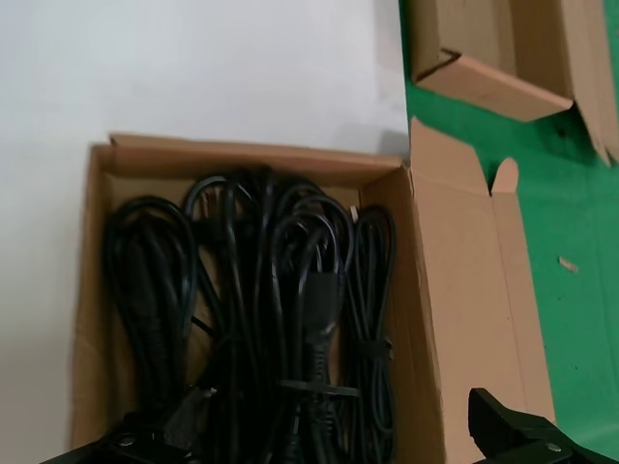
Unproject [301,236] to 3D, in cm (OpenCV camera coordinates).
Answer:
(-0.6, 0.1, 23.4)

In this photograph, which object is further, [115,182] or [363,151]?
[363,151]

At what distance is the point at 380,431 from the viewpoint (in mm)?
243

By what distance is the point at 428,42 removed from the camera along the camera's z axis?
334mm

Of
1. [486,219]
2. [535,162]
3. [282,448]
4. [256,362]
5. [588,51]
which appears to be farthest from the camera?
[588,51]

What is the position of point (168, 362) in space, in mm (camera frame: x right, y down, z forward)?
(-71, 64, 188)

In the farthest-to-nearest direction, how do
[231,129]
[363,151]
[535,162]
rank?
[535,162] → [363,151] → [231,129]

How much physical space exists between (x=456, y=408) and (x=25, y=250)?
0.276 meters

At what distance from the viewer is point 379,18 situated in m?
0.339

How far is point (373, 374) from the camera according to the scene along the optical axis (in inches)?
9.78

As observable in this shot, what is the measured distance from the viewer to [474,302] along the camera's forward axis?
1.032ft

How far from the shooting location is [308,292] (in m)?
0.215

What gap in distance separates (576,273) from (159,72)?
19.20 inches

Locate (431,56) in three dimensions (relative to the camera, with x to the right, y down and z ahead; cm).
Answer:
(10.6, -15.7, 33.1)

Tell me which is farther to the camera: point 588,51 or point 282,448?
point 588,51

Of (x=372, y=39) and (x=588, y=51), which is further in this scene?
(x=588, y=51)

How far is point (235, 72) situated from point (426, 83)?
0.612ft

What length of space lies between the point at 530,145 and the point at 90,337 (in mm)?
476

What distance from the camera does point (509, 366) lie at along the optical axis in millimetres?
344

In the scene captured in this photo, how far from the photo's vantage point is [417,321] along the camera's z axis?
10.10 inches

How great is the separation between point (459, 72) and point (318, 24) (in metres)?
0.132

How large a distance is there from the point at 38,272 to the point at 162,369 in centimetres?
8.4

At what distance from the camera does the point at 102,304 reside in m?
0.195
